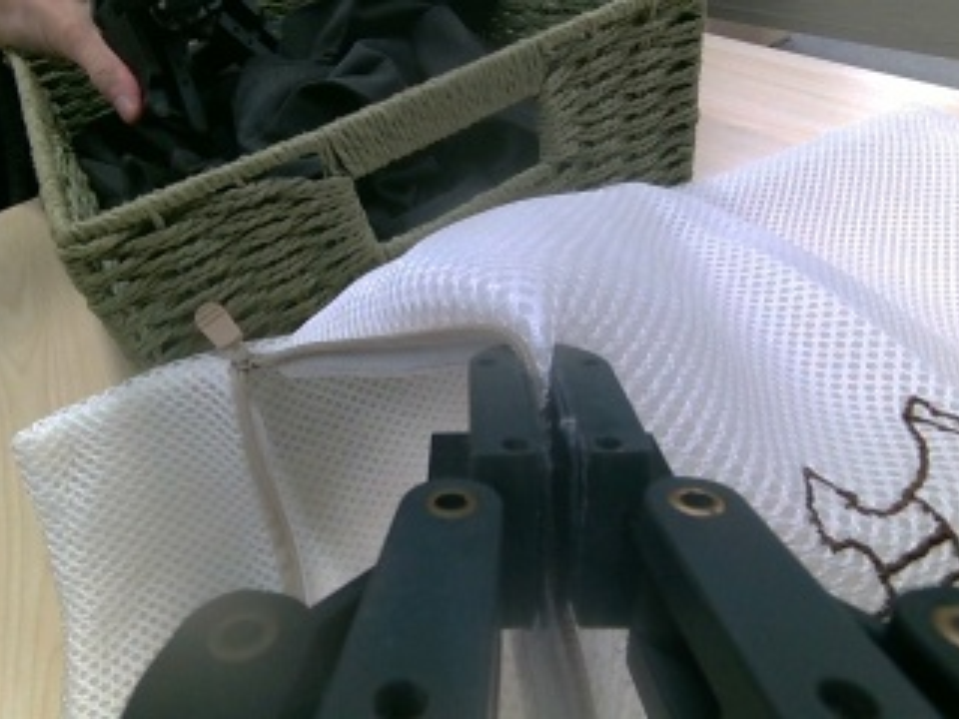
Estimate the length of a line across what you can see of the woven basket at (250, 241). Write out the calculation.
Real span ≈ 26.3 cm
Opposite edges: (48, 213), (692, 142)
Span in pixels = √((692 - 48)² + (213 - 142)²) = 648 px
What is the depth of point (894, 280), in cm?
26.4
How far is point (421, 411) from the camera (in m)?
0.151
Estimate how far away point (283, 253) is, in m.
0.219
